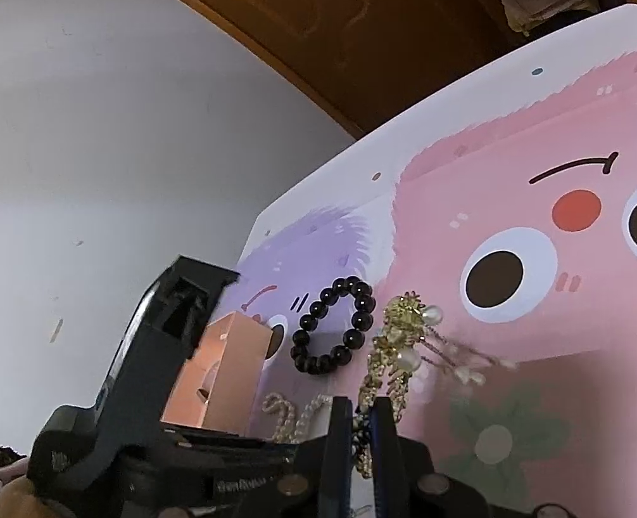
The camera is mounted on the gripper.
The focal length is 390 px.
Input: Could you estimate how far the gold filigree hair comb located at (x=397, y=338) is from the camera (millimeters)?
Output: 152 mm
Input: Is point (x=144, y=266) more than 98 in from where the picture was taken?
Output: no
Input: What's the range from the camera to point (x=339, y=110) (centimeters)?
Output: 169.9 cm
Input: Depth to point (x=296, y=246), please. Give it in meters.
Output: 0.483 m
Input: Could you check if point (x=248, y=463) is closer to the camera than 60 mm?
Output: no
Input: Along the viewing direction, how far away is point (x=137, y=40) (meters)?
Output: 1.159 m
